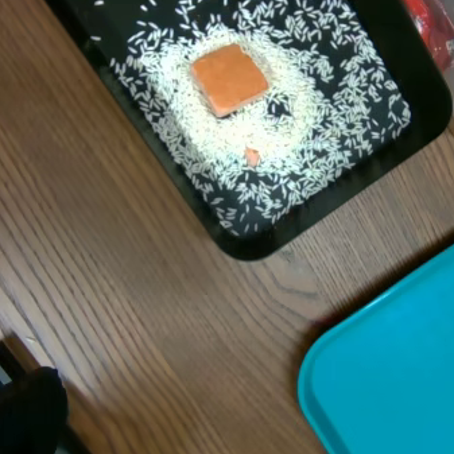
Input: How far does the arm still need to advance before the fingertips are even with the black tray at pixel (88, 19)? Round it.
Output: approx. 25 cm
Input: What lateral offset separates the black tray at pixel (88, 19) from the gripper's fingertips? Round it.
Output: left: 12 cm
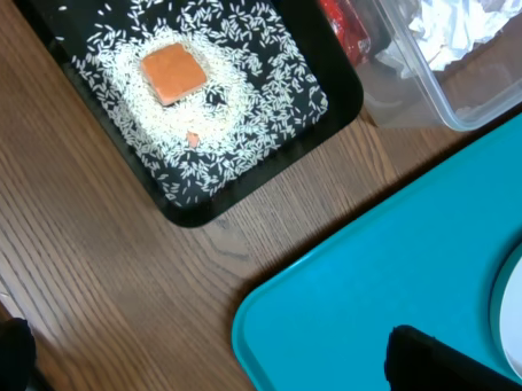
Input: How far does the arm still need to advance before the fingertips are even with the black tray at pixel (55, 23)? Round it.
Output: approx. 25 cm
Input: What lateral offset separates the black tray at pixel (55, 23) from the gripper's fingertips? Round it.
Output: left: 12 cm
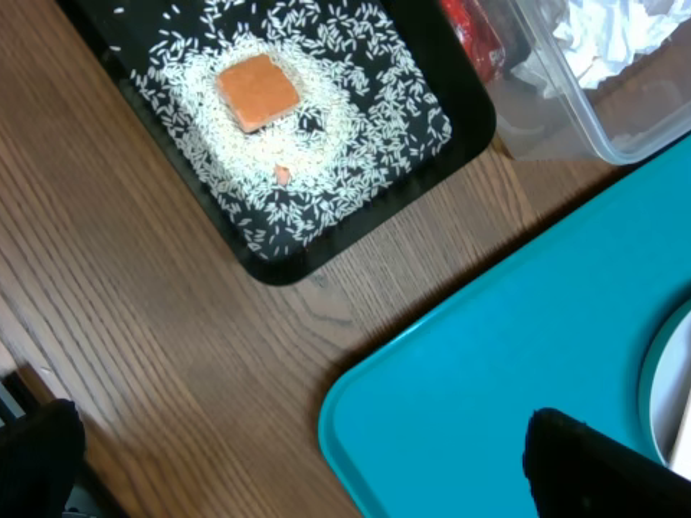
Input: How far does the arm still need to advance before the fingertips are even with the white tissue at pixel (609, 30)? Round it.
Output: approx. 26 cm
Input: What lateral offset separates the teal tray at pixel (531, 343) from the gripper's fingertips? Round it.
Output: right: 17 cm
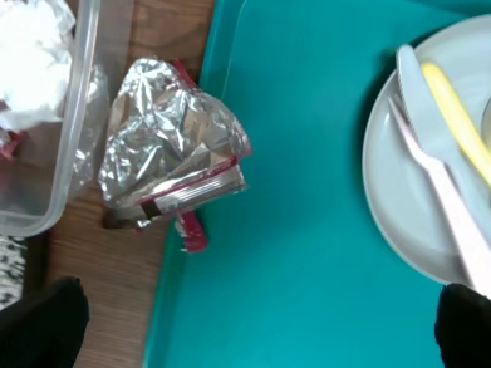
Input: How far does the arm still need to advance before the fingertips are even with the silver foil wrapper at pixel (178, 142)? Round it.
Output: approx. 16 cm
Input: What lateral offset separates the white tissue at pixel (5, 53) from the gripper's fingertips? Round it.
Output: left: 15 cm
